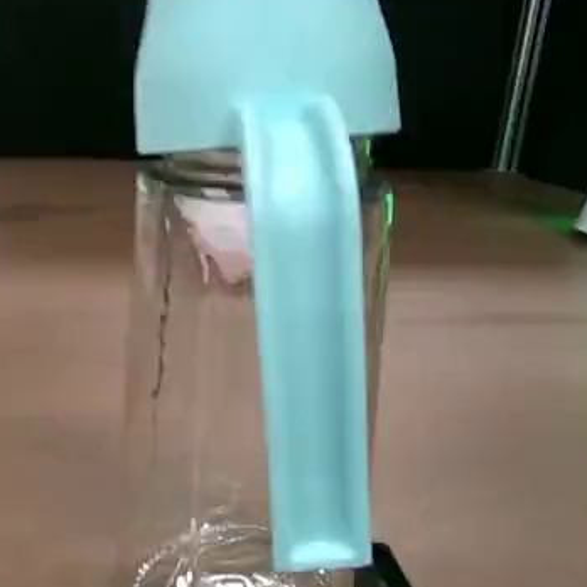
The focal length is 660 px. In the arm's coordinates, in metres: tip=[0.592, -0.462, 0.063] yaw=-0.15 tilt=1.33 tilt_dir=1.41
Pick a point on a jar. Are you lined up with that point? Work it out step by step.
Jar: pixel (242, 479)
Going straight down, the gripper lands: below the picture
Error right in the picture ~ 0.018 m
Error up in the picture ~ 0.027 m
Picture right, in the arm's axes = (cos(yaw), sin(yaw)) = (cos(-0.15), sin(-0.15)) = (0.989, -0.149)
Picture up, in the arm's axes = (-sin(yaw), cos(yaw)) = (0.149, 0.989)
Move = error right * picture right + error up * picture up = 0.018 * (0.989, -0.149) + 0.027 * (0.149, 0.989) = (0.022, 0.024) m
Target = tip + move = (0.592, -0.462) + (0.022, 0.024) = (0.614, -0.438) m
Distance to move = sqrt(0.022**2 + 0.024**2) = 0.033 m
Lined up (within 0.02 m)? 0.033 >= 0.02, so no
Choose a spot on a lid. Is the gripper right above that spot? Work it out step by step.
Lid: pixel (265, 36)
Going straight down, the gripper lands: below the picture
Error right in the picture ~ 0.021 m
Error up in the picture ~ 0.021 m
Picture right, in the arm's axes = (cos(yaw), sin(yaw)) = (cos(-0.15), sin(-0.15)) = (0.989, -0.149)
Picture up, in the arm's axes = (-sin(yaw), cos(yaw)) = (0.149, 0.989)
Move = error right * picture right + error up * picture up = 0.021 * (0.989, -0.149) + 0.021 * (0.149, 0.989) = (0.024, 0.018) m
Target = tip + move = (0.592, -0.462) + (0.024, 0.018) = (0.616, -0.444) m
Distance to move = sqrt(0.024**2 + 0.018**2) = 0.030 m
Lined up (within 0.02 m)? 0.030 >= 0.02, so no
